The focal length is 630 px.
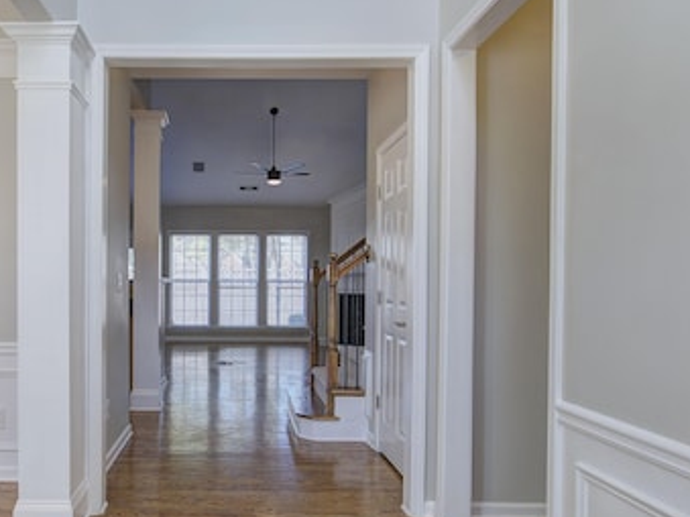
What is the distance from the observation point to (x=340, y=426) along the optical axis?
15.3 feet

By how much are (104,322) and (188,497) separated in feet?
3.47

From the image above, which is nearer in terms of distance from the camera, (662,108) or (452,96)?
(662,108)

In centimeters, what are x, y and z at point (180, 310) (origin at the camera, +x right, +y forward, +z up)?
(-330, 1214, -103)

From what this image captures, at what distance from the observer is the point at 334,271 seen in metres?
5.03

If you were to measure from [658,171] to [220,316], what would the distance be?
441 inches

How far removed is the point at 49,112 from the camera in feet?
8.62

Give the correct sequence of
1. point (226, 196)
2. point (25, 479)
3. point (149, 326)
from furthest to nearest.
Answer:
point (226, 196)
point (149, 326)
point (25, 479)

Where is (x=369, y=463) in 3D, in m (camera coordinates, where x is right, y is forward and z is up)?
(0.14, 4.11, -1.33)

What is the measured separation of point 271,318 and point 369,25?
383 inches

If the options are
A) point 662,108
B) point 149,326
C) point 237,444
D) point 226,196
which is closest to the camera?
point 662,108

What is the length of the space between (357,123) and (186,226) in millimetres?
5740

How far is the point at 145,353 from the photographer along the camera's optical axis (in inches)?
217

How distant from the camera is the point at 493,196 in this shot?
10.7 feet

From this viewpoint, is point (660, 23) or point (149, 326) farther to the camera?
point (149, 326)

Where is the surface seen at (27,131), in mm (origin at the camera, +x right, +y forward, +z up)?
(-1404, 2614, 569)

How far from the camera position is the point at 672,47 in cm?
167

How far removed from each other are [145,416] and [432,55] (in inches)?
146

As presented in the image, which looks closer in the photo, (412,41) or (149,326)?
(412,41)

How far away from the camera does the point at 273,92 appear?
6276mm

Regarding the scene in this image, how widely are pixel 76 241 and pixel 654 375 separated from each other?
88.9 inches

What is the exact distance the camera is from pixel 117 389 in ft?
13.6

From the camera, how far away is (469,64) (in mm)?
3154
